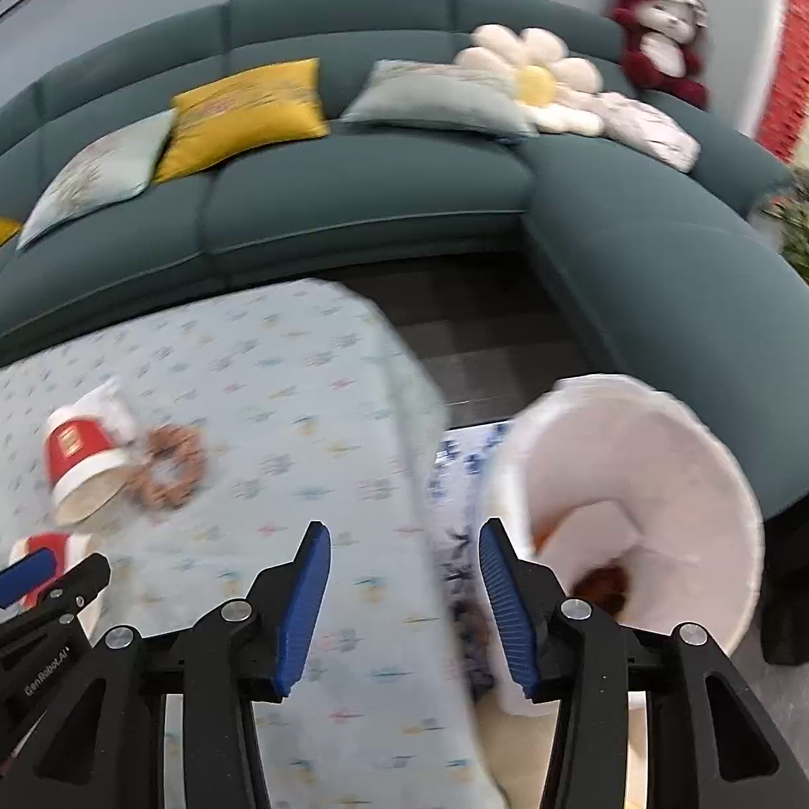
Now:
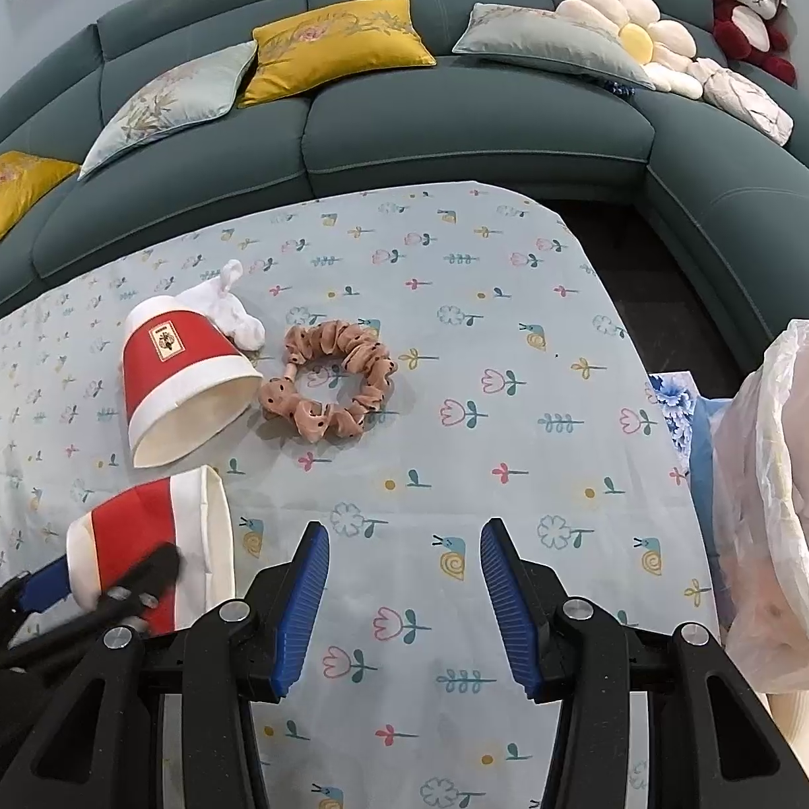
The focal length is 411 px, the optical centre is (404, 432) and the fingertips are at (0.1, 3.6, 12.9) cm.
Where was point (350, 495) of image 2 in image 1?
[176, 543]
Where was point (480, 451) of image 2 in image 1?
[254, 514]
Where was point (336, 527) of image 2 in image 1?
[167, 564]
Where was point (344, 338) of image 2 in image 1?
[174, 439]
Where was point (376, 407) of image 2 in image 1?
[194, 485]
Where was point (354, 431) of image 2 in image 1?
[181, 501]
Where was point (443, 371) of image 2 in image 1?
[240, 457]
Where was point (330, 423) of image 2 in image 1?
[167, 496]
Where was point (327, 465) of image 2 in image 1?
[165, 523]
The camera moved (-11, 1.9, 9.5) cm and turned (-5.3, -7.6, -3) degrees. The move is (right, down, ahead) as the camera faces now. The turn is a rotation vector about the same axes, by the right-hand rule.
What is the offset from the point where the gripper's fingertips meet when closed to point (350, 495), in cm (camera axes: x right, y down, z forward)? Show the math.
Same point in image 1: (176, 543)
Lens distortion: too large to triangulate
Depth by eye ≈ 19.6 cm
Right of the camera = (x - centre x) × depth / focal length = (350 - 404) × 19.6 / 411 = -2.6 cm
Down from the camera = (y - centre y) × depth / focal length = (495 - 432) × 19.6 / 411 = 3.0 cm
Offset = (right, down, depth) - fingertips = (-2.6, 3.0, 19.6) - (0.1, 3.6, 12.9) = (-2.7, -0.6, 6.7) cm
Between the fingers? no
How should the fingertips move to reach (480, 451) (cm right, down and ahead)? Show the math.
Same point in image 1: (254, 514)
Lens distortion: too large to triangulate
Depth by eye ≈ 20.0 cm
Right of the camera = (x - centre x) × depth / focal length = (480 - 404) × 20.0 / 411 = 3.7 cm
Down from the camera = (y - centre y) × depth / focal length = (451 - 432) × 20.0 / 411 = 0.9 cm
Offset = (right, down, depth) - fingertips = (3.7, 0.9, 20.0) - (0.1, 3.6, 12.9) = (3.6, -2.7, 7.1) cm
Between the fingers? no
